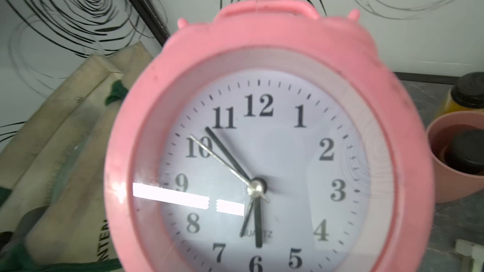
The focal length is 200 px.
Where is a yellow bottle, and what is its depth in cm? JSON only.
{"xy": [473, 93], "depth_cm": 23.0}
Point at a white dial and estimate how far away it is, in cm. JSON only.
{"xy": [291, 179], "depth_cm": 7.3}
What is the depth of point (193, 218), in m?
0.075
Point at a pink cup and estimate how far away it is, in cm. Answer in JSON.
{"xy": [463, 186], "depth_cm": 21.2}
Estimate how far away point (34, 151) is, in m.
0.293
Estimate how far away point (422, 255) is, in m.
0.060
